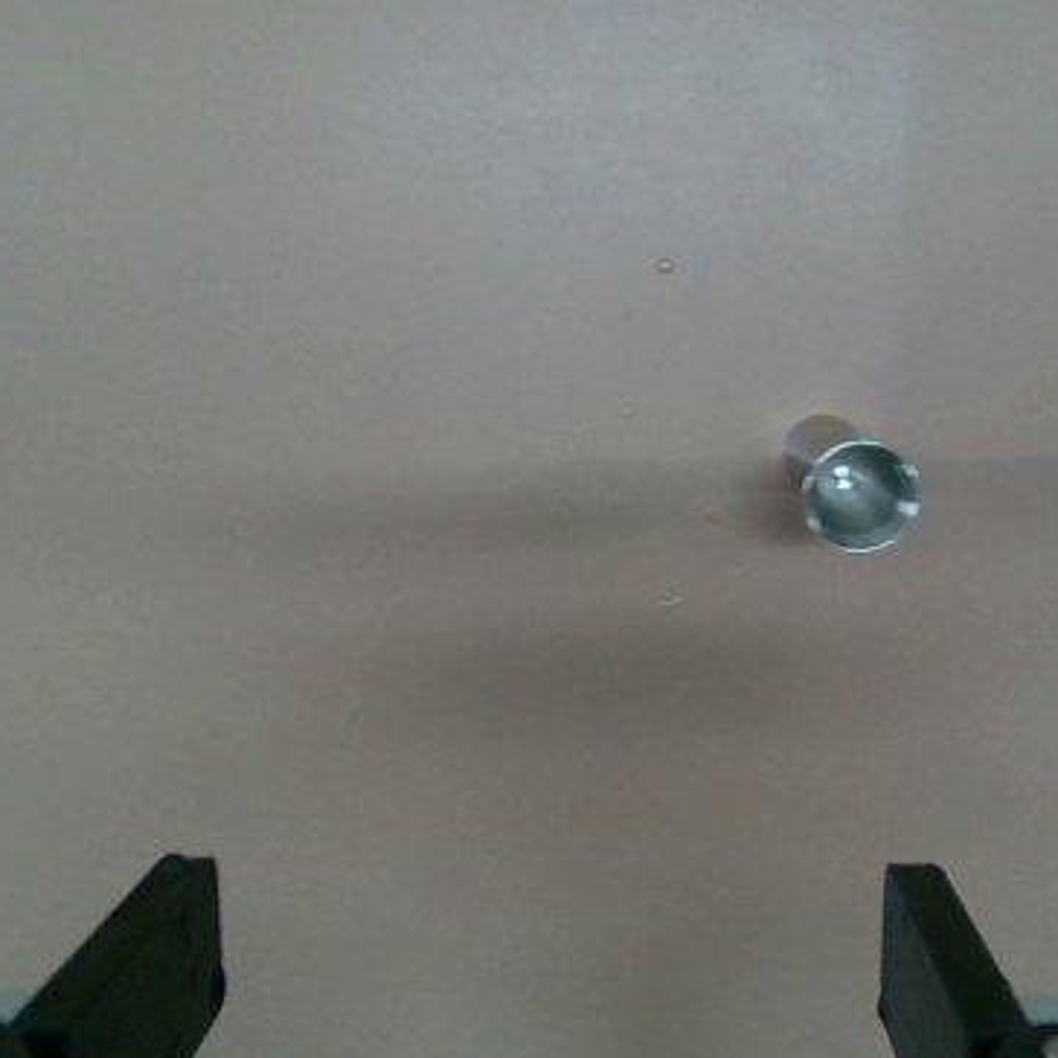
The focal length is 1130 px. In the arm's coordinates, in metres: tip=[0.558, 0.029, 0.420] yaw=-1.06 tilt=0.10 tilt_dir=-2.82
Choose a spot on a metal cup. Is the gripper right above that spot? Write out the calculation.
Metal cup: at (861, 492)
Going straight down, the gripper lands at: (625, 420)
Error right in the image ~ 0.105 m
Error up in the image ~ -0.019 m
Image right, in the arm's axes = (cos(yaw), sin(yaw)) = (cos(-1.06), sin(-1.06)) = (0.489, -0.872)
Image up, in the arm's axes = (-sin(yaw), cos(yaw)) = (0.872, 0.489)
Move = error right * image right + error up * image up = 0.105 * (0.489, -0.872) + (-0.019) * (0.872, 0.489) = (0.035, -0.101) m
New position = tip + move = (0.558, 0.029) + (0.035, -0.101) = (0.593, -0.072) m
Length of the move = sqrt(0.035**2 + (-0.101)**2) = 0.107 m
Lined up (within 0.02 m)? 0.107 >= 0.02, so no
